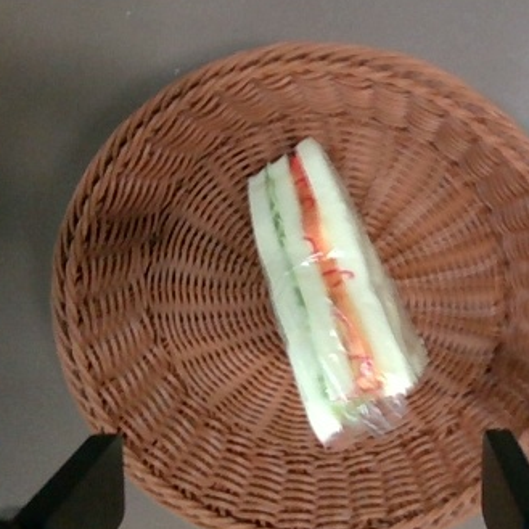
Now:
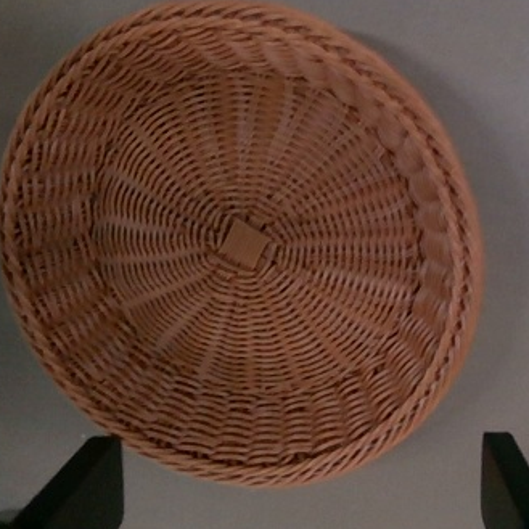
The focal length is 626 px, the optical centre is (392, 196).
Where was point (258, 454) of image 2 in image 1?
[325, 521]
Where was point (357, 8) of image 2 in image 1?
[461, 62]
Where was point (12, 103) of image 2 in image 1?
[62, 129]
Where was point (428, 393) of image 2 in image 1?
hidden
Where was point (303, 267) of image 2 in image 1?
hidden
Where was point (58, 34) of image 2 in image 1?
[128, 59]
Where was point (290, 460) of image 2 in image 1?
[363, 528]
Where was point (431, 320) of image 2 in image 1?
[522, 381]
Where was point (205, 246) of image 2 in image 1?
hidden
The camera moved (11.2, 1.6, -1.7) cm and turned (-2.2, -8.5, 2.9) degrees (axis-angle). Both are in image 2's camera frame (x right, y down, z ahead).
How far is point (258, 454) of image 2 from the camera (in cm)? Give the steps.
Match in image 1: (325, 521)
Lens distortion: small
Without the rotation = (325, 521) rotated by (2.2, 8.5, -2.9) degrees = (434, 491)
Parallax in x = 434 − 258 = 176 px
Pixels from centre = 434 − 392 = 42 px
Depth = (focal length × move right − pixels from centre × move ahead) ÷ parallax = (626 × 11.2 − 42 × (-1.7)) ÷ 176 = (7011.2 − (-71.4)) ÷ 176 = 7082.6 ÷ 176 = 40.2 cm
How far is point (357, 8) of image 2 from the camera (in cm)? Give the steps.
Match in image 1: (461, 62)
Lens distortion: small
Without the rotation = (461, 62) rotated by (2.2, 8.5, -2.9) degrees = (551, 27)
Parallax in x = 551 − 357 = 194 px
Pixels from centre = 551 − 392 = 159 px
Depth = (focal length × move right − pixels from centre × move ahead) ÷ parallax = (626 × 11.2 − 159 × (-1.7)) ÷ 194 = (7011.2 − (-270.3)) ÷ 194 = 7281.5 ÷ 194 = 37.5 cm
